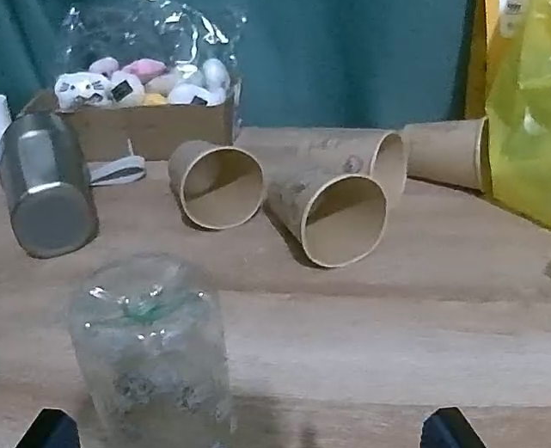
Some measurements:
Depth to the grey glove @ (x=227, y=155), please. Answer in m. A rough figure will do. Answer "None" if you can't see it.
None

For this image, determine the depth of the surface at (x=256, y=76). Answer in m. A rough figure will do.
0.65 metres

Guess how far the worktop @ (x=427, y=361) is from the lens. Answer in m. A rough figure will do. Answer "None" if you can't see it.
0.29 metres

